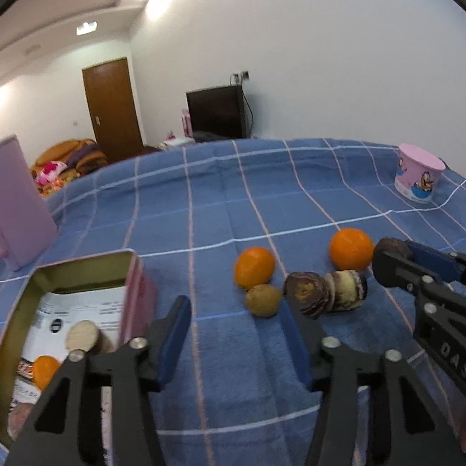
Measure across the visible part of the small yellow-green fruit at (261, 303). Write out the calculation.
Physical span ≈ 2.6 cm
Edge pixels: (258, 316), (267, 284)
Span in the image = sqrt((267 - 258)^2 + (316 - 284)^2) = 33 px
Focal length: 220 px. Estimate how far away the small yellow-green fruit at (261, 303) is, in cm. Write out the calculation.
Depth = focal length * physical span / span in the image = 220 * 2.6 / 33 = 17.3 cm
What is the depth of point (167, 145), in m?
1.948
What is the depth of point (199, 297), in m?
0.190
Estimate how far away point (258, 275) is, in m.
0.178
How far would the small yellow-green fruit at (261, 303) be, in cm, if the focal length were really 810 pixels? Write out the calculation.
Depth = focal length * physical span / span in the image = 810 * 2.6 / 33 = 63.8 cm
